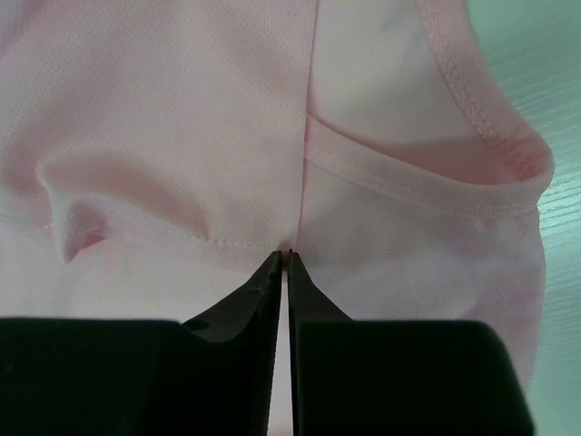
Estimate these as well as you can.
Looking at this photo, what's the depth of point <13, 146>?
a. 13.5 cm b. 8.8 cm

a.

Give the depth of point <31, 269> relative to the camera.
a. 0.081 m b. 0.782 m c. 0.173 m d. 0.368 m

c.

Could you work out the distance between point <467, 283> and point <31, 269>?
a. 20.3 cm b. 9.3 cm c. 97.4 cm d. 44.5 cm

a.

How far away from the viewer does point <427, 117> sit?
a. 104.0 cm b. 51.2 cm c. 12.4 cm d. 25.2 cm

c.

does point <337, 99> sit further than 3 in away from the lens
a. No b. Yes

b.

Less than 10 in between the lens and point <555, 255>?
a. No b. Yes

b.

